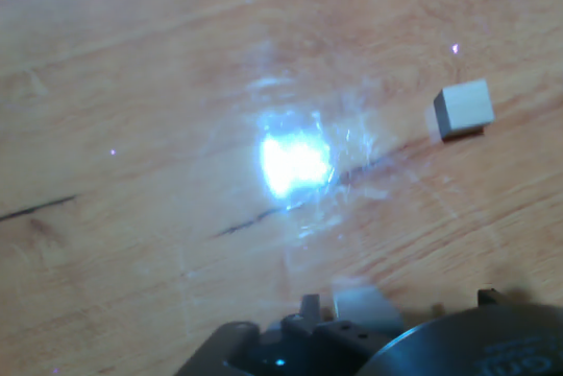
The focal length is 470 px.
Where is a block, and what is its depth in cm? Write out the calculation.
Position in the image: (463, 104)
Edge pixels: (435, 115), (490, 102)
Size in the image = sqrt((490 - 435)**2 + (115 - 102)**2) = 57 px
Actual size ~ 3.8 cm
Distance from the camera = focal length * actual size / size in the image = 470 * 3.8 / 57 = 31.3 cm
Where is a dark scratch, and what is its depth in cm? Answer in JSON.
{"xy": [59, 202], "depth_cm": 35.2}
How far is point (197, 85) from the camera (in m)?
0.358
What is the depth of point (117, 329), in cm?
34.5
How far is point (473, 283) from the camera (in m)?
0.345
